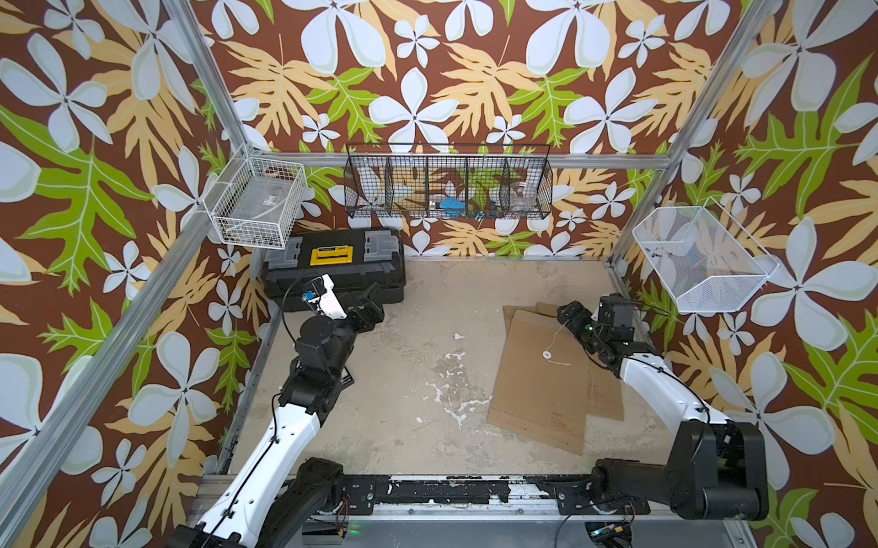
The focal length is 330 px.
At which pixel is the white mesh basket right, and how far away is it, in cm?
(684, 244), 90.5 cm
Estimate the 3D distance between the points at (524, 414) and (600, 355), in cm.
29.5
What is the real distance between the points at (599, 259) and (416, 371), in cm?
81.8
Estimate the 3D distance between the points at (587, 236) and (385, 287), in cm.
74.7
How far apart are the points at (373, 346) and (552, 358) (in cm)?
52.7
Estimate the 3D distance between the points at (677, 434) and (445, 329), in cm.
67.1
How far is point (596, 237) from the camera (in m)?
1.201
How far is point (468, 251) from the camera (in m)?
1.253
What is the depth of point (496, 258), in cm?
127.4
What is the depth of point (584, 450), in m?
0.823
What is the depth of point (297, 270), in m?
0.954
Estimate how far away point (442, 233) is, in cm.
118.5
